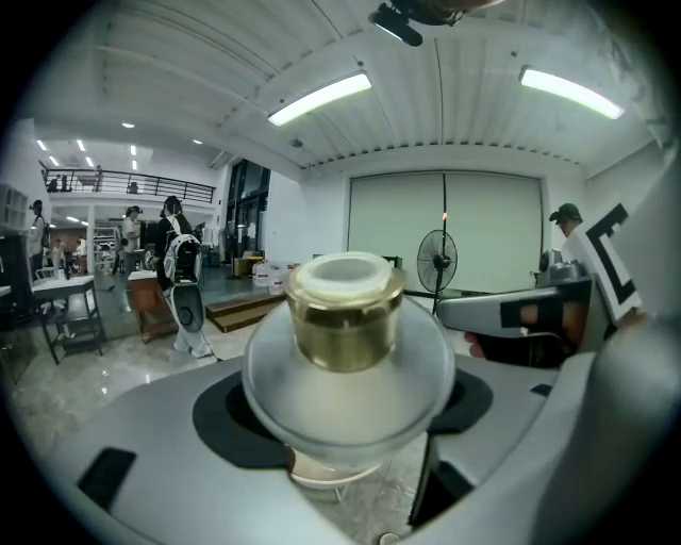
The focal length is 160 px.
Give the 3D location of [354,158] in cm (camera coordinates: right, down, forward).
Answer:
(25.8, -207.0, 261.1)

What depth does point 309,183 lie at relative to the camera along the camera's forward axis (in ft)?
10.65

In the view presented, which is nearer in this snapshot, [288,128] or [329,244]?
[288,128]

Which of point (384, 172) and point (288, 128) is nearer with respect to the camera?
point (288, 128)

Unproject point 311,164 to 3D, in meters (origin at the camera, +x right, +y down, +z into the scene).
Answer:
(-0.619, -2.203, 2.971)

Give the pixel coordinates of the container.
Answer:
(344, 318)

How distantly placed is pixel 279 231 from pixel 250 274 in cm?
143.0

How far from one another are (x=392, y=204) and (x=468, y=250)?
58.76 inches

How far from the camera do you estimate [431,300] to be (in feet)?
7.89

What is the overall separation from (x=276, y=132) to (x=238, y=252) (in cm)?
453.3

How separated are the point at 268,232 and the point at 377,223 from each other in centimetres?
283.0

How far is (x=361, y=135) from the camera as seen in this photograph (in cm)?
201.4

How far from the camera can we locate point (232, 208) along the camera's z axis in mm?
5572

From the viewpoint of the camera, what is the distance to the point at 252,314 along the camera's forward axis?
6.994 feet

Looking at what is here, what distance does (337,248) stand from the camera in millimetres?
3062

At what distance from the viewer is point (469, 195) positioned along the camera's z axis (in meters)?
2.01

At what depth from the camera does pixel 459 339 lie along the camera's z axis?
180.1 cm

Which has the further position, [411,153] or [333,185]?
[333,185]
